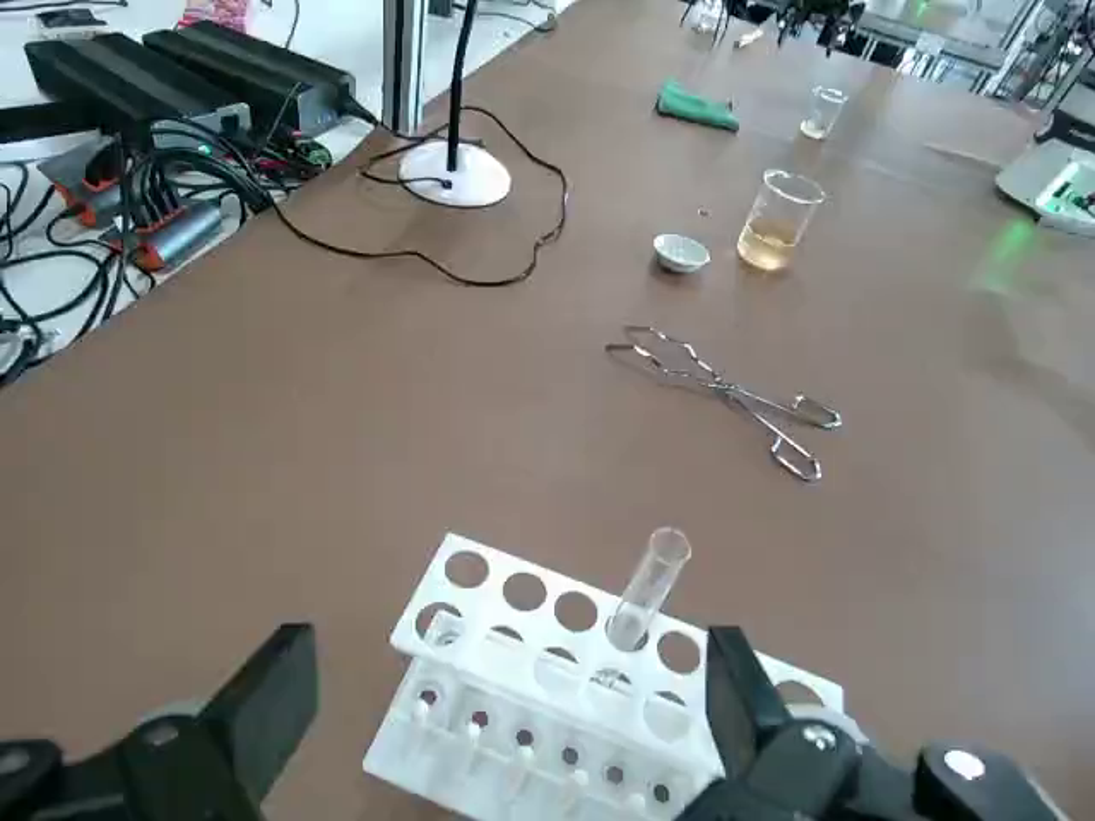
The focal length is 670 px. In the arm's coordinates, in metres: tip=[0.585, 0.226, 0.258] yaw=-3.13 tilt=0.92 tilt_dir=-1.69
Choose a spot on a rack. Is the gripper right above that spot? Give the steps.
Rack: pixel (515, 669)
Spot straight below the gripper: below the picture
Error right in the picture ≈ 0.017 m
Error up in the picture ≈ 0.064 m
Picture right, in the arm's axes = (cos(yaw), sin(yaw)) = (cos(-3.13), sin(-3.13)) = (-1.000, -0.012)
Picture up, in the arm's axes = (-sin(yaw), cos(yaw)) = (0.012, -1.000)
Move = error right × picture right + error up × picture up = 0.017 × (-1.000, -0.012) + 0.064 × (0.012, -1.000) = (-0.016, -0.064) m
New position = tip + move = (0.585, 0.226) + (-0.016, -0.064) = (0.569, 0.162) m
Length of the move = √((-0.016)² + (-0.064)²) = 0.066 m
Lined up (within 0.02 m)? 0.066 ≥ 0.02, so no
